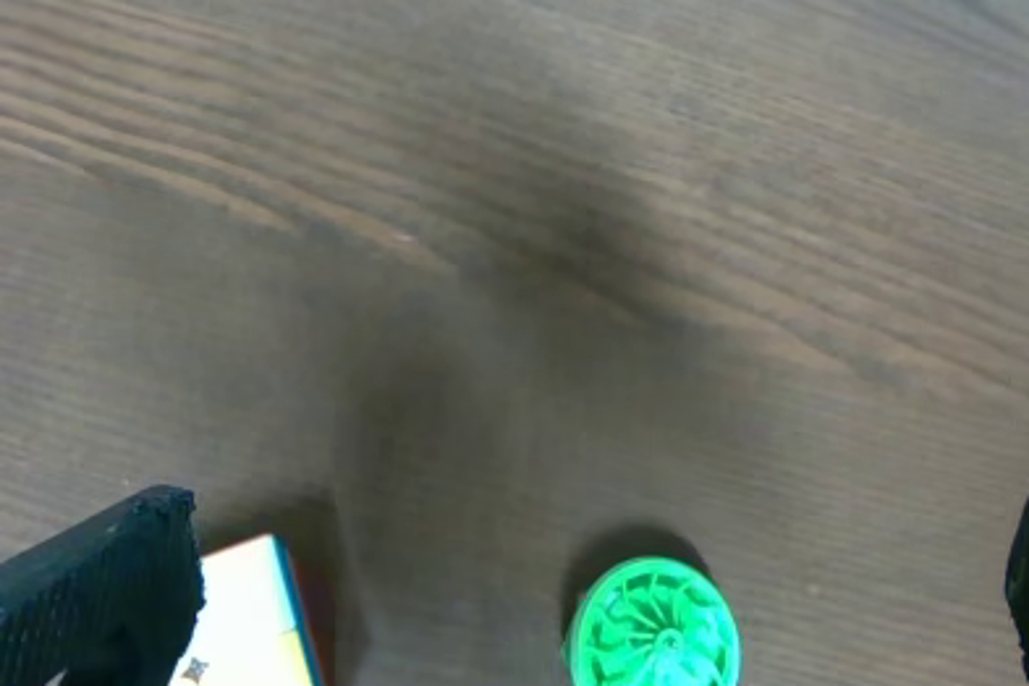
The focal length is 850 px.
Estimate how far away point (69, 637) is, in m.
0.074
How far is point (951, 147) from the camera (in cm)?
40.6
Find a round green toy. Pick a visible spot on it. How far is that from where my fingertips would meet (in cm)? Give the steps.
Where the fingertips would meet: at (585, 535), depth: about 9.5 cm
Round green toy: at (653, 629), depth: about 25.4 cm
Forward = object depth - fingertip depth = 25.4 - 9.5 = 15.9 cm
Right of the fingertips: about 1.9 cm
Down from the fingertips: about 8.5 cm
Distance = sqrt(forward^2 + right^2 + down^2) = sqrt(15.9^2 + 1.9^2 + 8.5^2) = 18.1 cm
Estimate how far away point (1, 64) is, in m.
0.322
